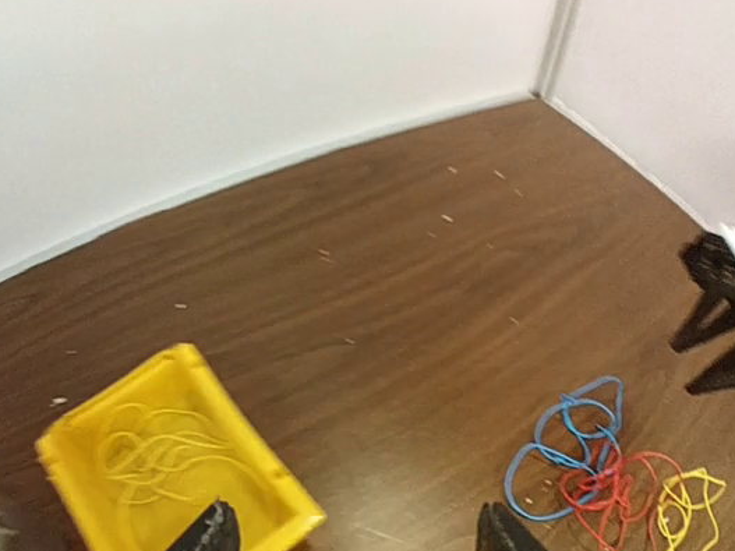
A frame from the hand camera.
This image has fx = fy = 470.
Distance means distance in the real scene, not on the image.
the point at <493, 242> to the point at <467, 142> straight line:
17.8 cm
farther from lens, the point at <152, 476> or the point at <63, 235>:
the point at <63, 235>
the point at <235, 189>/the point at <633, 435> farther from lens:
the point at <235, 189>
